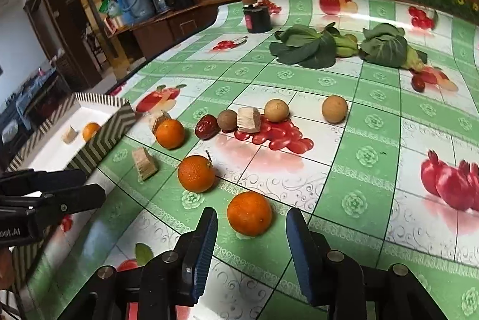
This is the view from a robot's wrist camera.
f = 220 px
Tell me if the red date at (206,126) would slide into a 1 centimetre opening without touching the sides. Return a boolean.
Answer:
False
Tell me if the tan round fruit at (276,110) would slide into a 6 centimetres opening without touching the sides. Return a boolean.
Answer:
True
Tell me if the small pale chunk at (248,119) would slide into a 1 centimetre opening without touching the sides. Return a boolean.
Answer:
False
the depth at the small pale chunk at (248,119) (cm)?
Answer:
20.6 centimetres.
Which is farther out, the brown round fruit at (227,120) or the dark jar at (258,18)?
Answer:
The dark jar.
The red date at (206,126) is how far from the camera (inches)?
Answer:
8.7 inches.
